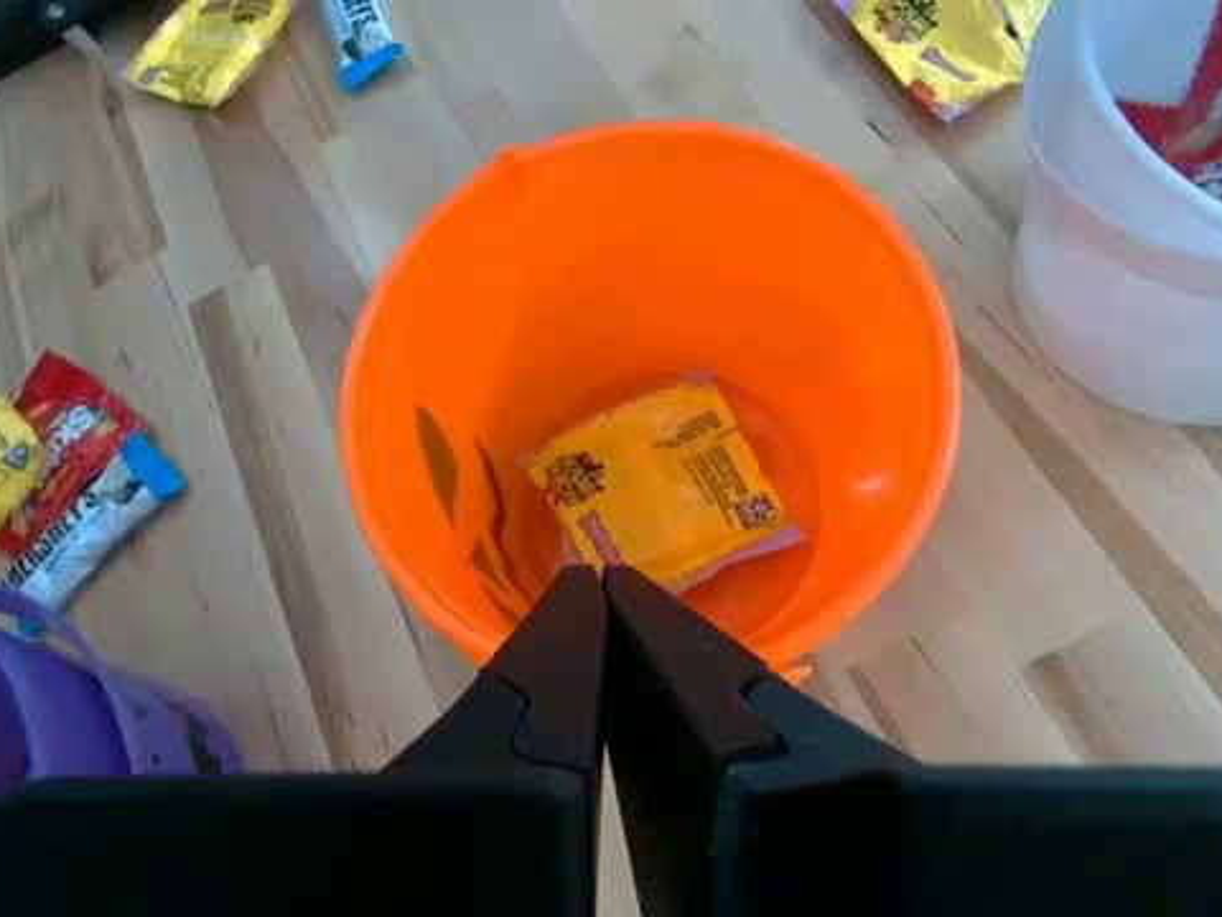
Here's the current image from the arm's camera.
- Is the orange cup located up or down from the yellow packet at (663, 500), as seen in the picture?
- up
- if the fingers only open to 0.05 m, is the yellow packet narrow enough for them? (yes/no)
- no
